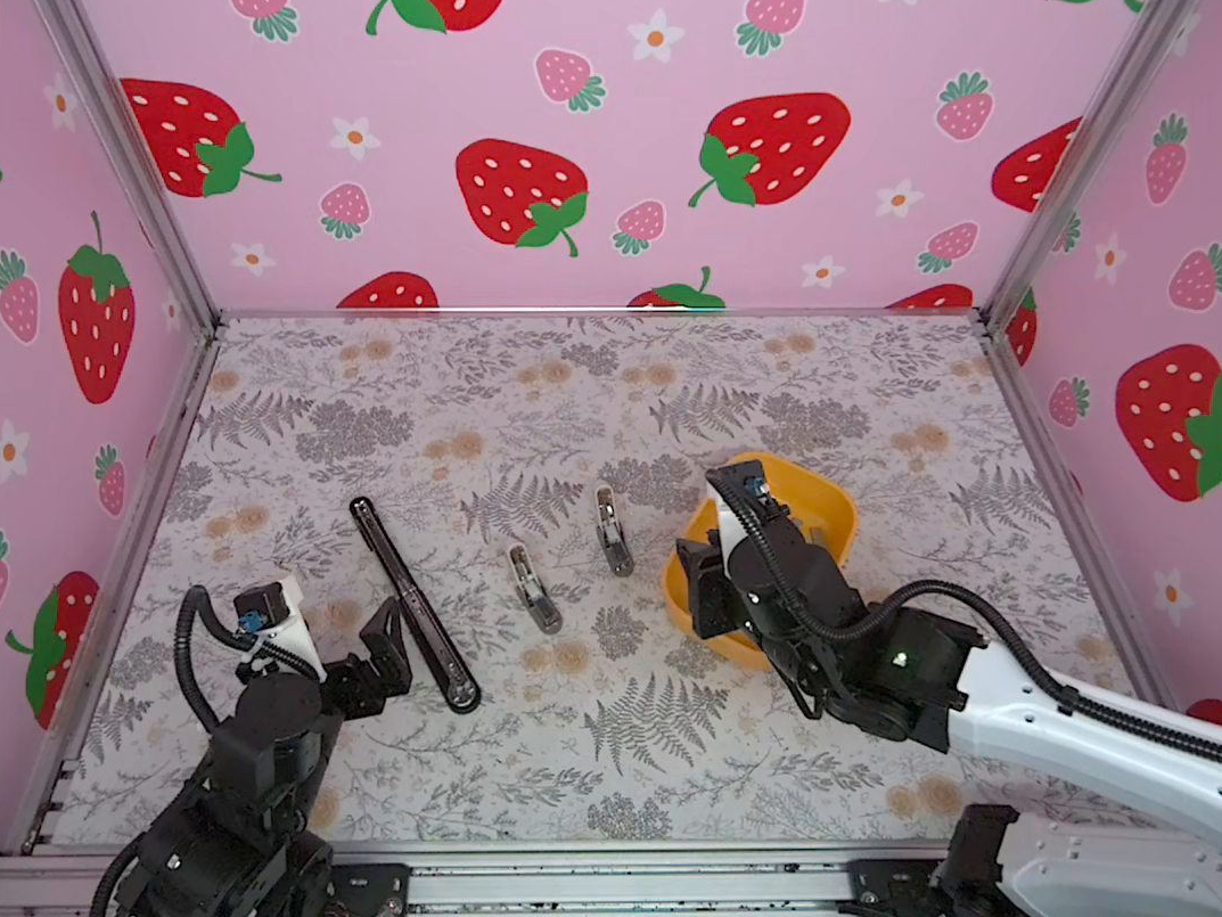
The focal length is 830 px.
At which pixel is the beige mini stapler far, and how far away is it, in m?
(611, 532), 0.987 m
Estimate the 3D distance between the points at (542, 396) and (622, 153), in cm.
34.0
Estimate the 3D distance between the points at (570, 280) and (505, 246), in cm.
11.6
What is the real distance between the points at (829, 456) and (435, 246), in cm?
61.0
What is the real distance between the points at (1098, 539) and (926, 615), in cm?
65.1
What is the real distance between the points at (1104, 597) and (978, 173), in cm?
55.1
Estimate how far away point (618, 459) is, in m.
1.08
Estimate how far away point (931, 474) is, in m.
1.07
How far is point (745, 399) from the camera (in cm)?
114.3
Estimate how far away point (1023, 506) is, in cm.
103.5
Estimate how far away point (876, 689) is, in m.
0.55
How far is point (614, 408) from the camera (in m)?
1.13
